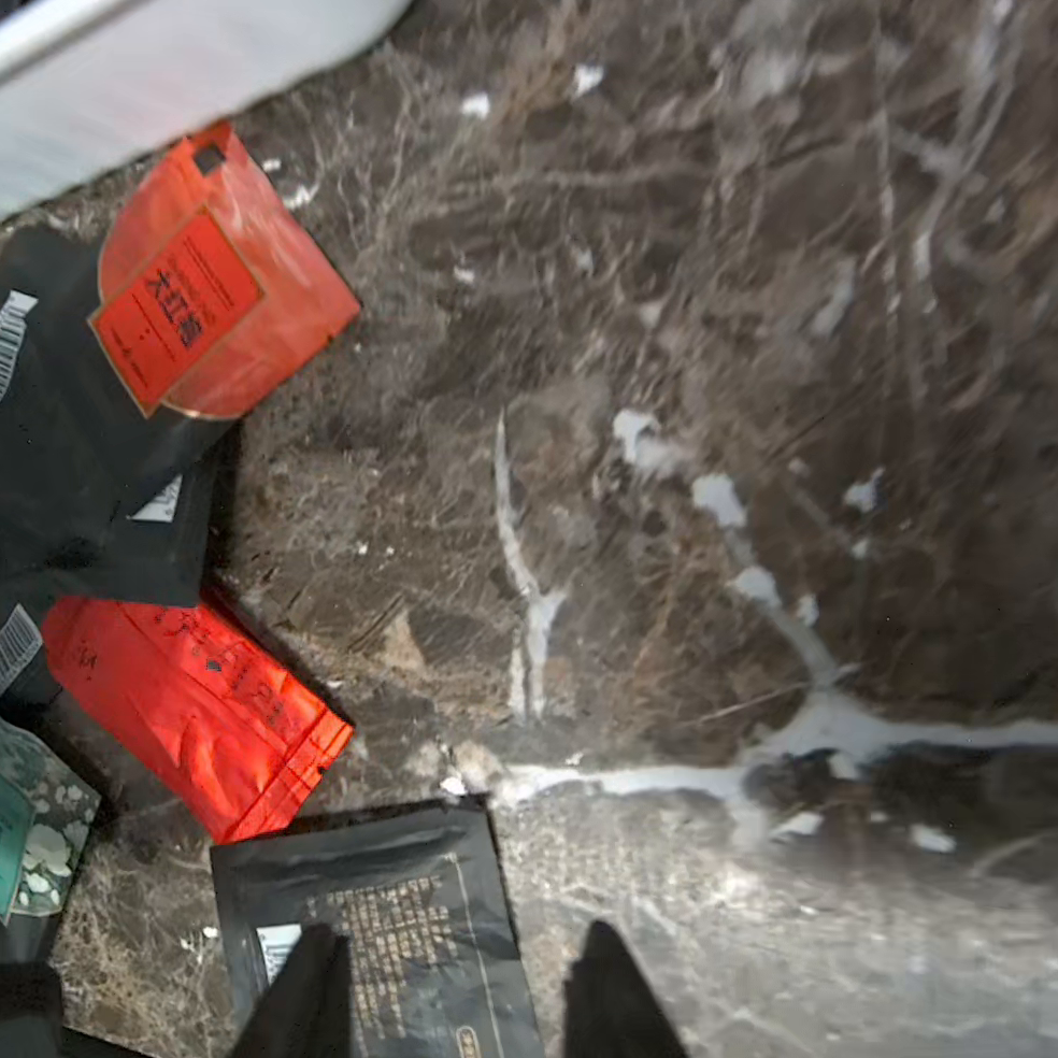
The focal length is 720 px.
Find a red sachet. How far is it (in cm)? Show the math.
Pixel: (168, 672)
Edge pixels: (135, 754), (244, 632)
Size in the image = √((244 − 135)² + (754 − 632)²) = 164 px
Physical size ≈ 4.9 cm
Distance = focal length × physical size ÷ size in the image = 720 × 4.9 ÷ 164 = 21.5 cm
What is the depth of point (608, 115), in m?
0.17
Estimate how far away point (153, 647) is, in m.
0.21
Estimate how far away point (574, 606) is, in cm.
17.7
